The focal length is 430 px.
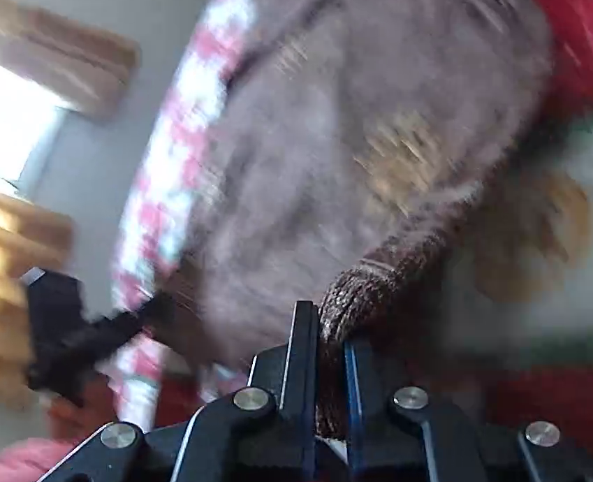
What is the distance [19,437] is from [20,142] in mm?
1207

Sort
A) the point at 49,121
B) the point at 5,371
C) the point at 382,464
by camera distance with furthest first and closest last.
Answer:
the point at 49,121 → the point at 5,371 → the point at 382,464

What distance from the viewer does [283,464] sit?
7.1 centimetres

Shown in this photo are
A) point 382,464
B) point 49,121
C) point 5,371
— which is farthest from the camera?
point 49,121

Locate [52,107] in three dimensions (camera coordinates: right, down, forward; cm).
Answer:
(-105.1, -53.8, 154.9)

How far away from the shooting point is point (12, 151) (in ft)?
4.800

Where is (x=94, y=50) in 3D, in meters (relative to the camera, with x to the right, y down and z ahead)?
(-0.880, -0.788, 1.553)

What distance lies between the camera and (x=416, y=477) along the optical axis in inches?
2.72

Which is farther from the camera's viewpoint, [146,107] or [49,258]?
[146,107]

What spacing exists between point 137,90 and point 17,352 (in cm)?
120.4

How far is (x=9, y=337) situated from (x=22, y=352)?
7.5cm

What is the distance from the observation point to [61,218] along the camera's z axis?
4.903 feet

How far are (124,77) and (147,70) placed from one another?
15.2 centimetres

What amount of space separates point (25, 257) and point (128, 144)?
643mm

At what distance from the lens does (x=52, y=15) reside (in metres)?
1.444

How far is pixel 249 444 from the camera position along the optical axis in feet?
0.251

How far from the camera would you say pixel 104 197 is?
1621 mm

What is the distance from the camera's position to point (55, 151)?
4.983 feet

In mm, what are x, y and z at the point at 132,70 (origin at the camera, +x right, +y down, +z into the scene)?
(-722, -719, 1648)

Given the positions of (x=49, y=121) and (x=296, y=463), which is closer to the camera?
(x=296, y=463)

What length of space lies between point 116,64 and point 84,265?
84.2 centimetres

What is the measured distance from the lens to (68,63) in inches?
57.95

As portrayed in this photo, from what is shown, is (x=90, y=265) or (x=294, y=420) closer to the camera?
(x=294, y=420)
